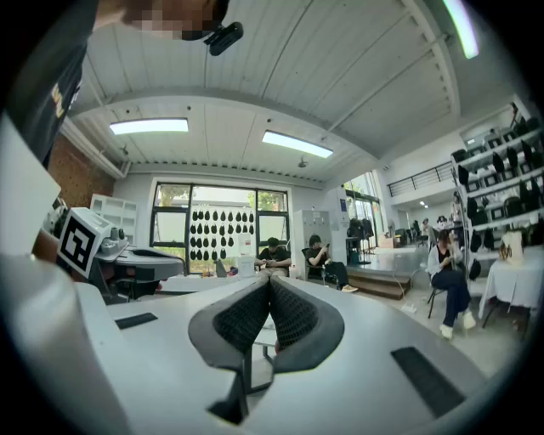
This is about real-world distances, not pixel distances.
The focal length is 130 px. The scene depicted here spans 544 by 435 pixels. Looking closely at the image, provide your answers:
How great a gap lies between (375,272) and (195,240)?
14.284 ft

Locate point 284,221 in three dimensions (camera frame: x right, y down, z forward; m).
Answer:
(0.362, 0.216, 3.725)

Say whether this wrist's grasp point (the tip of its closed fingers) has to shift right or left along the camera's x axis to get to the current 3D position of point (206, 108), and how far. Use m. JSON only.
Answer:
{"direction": "left", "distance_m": 0.888}

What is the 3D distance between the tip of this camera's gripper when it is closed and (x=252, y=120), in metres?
2.161

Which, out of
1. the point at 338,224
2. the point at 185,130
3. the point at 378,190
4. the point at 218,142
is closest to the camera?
the point at 185,130

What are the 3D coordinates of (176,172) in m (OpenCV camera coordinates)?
(-2.199, -0.966, 2.484)

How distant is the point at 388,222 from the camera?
14.493 feet

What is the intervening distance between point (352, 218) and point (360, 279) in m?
2.483

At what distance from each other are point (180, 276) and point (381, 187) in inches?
303.29

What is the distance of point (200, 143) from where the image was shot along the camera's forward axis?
201.1cm

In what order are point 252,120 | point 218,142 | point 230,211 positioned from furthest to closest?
point 230,211, point 218,142, point 252,120

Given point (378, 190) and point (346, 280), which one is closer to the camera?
point (346, 280)

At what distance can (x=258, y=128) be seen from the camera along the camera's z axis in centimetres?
184.6

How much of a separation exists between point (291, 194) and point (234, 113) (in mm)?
2520

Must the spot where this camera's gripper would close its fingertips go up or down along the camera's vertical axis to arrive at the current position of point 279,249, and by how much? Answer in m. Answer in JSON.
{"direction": "down", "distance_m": 0.634}

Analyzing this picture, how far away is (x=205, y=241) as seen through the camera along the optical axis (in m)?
2.853

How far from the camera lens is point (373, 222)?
4732 mm

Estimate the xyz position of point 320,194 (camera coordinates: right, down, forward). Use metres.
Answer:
(1.562, -0.644, 4.003)

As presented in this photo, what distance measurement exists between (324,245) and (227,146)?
3143 mm

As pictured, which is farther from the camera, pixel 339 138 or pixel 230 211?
pixel 230 211

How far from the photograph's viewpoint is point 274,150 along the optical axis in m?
2.445

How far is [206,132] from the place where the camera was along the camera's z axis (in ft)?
5.917

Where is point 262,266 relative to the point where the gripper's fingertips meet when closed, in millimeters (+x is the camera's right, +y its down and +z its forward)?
(-191, 1017, 2398)

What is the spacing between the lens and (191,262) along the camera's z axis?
2.639 metres

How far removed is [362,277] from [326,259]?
125.2cm

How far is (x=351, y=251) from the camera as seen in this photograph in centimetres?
373.4

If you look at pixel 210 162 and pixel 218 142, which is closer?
pixel 218 142
